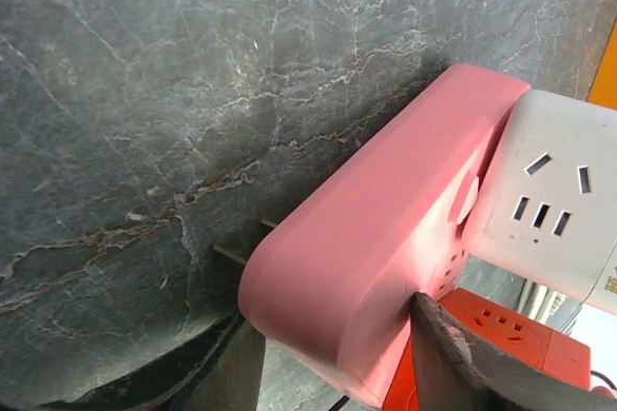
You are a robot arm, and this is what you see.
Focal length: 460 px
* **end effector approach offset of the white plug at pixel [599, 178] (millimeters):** 17
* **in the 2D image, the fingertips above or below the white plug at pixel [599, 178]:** below
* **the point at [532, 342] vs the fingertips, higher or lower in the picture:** lower
